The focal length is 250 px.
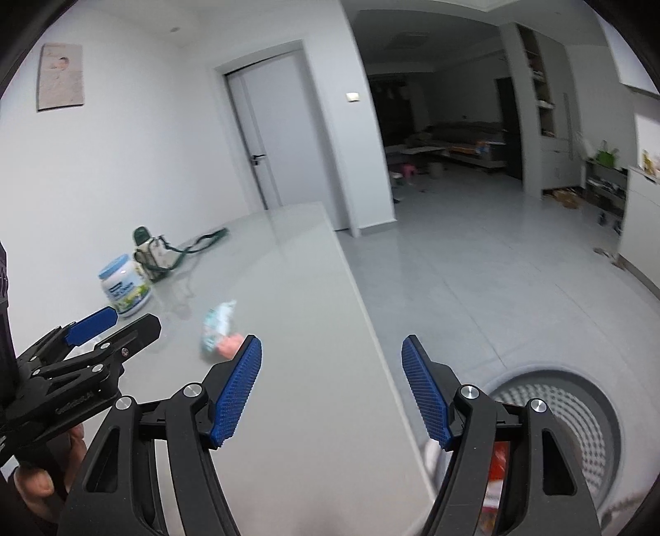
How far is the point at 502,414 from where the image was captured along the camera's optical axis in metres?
0.065

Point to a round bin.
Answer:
[578, 412]

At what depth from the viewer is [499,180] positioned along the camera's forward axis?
311.6cm

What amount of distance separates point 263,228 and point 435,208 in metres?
2.339

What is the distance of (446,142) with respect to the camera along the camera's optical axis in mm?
4547

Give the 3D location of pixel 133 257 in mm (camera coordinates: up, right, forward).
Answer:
(86, -705, 704)

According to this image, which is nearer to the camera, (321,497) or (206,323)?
(321,497)

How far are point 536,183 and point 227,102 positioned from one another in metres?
3.671

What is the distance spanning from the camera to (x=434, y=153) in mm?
4195

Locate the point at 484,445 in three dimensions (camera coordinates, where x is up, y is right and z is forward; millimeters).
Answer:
(-46, 43, 50)

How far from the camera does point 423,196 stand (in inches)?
119.53

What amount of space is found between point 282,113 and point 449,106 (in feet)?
15.423

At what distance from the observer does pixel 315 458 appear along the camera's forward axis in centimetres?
21.2

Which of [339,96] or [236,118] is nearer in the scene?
[339,96]

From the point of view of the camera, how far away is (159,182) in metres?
1.119

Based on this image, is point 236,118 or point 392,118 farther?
point 392,118

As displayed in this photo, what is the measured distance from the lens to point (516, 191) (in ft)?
8.609

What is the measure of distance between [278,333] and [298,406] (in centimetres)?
14.5
